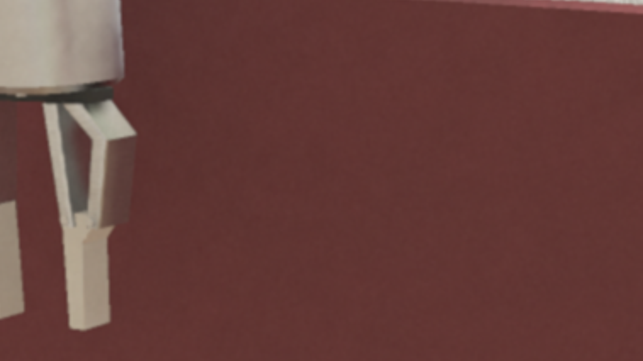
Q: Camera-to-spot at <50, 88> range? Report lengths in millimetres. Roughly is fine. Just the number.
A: 809
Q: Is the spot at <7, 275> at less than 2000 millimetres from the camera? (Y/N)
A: Y
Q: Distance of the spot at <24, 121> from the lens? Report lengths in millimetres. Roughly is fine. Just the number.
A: 937
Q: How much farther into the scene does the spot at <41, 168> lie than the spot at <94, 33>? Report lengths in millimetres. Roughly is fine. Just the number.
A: 126
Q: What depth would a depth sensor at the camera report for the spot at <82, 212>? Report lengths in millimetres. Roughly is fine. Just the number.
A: 833
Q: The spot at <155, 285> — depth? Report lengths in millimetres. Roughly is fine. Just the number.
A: 946
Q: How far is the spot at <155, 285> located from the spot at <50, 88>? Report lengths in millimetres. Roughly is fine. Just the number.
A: 170
